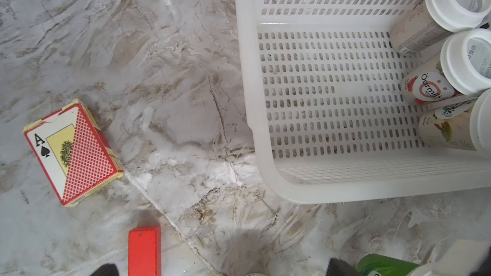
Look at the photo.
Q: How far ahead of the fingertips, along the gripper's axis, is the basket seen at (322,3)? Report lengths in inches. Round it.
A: ~11 inches.
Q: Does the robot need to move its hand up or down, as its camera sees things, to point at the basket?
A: Up.
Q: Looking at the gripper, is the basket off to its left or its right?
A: Right.
